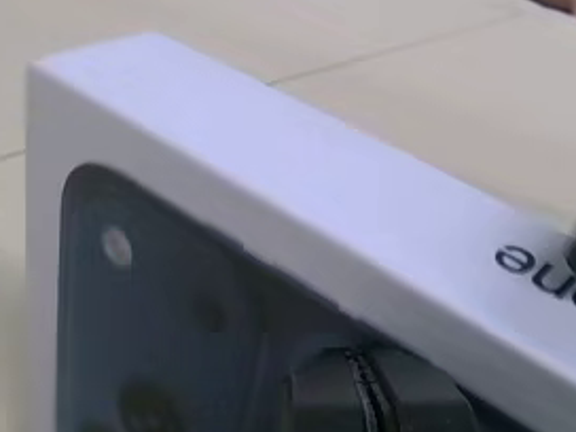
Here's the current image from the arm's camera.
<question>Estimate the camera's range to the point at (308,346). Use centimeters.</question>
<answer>roughly 11.5 cm</answer>
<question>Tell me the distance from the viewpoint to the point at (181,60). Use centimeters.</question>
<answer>roughly 14.6 cm</answer>
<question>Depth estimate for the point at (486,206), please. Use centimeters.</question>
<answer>roughly 12.4 cm</answer>
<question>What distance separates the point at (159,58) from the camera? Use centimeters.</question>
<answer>roughly 14.5 cm</answer>
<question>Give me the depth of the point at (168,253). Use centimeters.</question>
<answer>roughly 12.7 cm</answer>
